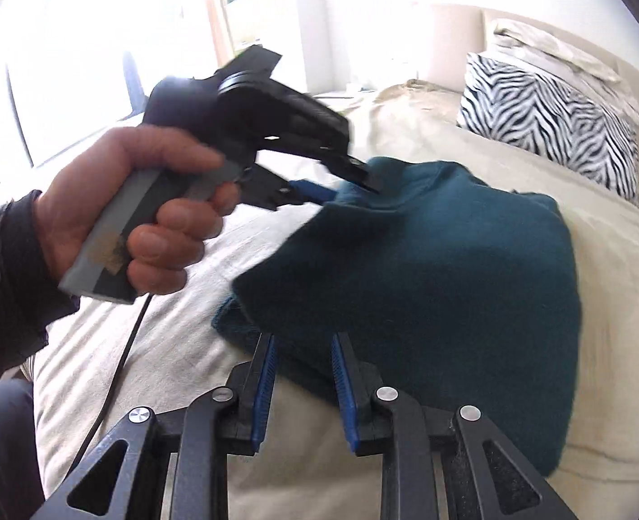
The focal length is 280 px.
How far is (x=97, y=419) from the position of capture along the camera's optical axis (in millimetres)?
123

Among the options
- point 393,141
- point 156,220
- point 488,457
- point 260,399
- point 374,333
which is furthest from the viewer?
point 393,141

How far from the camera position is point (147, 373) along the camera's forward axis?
156 mm

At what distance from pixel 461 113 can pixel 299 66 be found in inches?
58.59

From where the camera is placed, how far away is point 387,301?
7.06 inches

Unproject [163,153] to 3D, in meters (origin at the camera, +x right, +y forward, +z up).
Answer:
(-0.082, 0.126, 0.058)

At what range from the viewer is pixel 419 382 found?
14.3cm

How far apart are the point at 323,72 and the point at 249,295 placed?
211.7cm

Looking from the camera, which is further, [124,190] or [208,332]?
[208,332]

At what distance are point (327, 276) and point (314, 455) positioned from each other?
0.118 metres

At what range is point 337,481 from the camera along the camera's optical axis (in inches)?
4.36

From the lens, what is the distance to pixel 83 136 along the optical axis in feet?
4.383

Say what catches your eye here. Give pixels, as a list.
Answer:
- black cable (118, 371)

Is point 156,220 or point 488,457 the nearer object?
point 488,457

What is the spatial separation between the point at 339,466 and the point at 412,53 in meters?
1.955

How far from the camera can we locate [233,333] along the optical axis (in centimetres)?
18.0

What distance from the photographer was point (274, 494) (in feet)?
0.345

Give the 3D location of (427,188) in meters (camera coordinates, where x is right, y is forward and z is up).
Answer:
(0.110, 0.263, 0.072)
